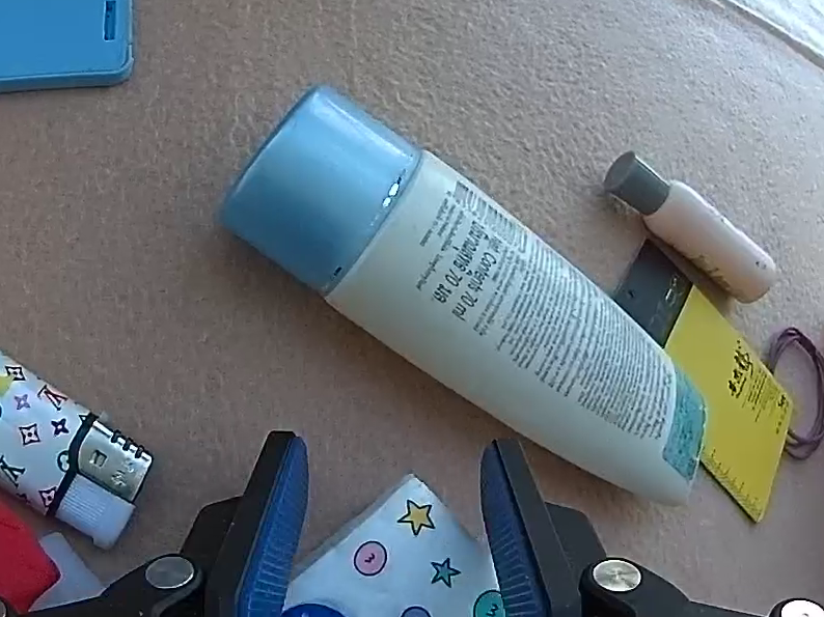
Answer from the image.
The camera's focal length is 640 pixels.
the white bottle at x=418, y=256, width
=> approx. 0.041 metres
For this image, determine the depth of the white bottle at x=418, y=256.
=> approx. 0.130 metres
